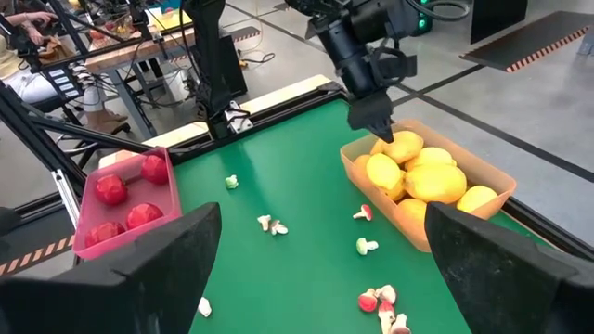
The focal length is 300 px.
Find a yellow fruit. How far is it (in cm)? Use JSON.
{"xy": [433, 181], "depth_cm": 50.2}
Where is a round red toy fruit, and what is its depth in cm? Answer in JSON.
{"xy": [109, 189], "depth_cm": 68.0}
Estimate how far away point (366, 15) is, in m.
0.390
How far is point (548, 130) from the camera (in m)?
1.917
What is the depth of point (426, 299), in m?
0.430
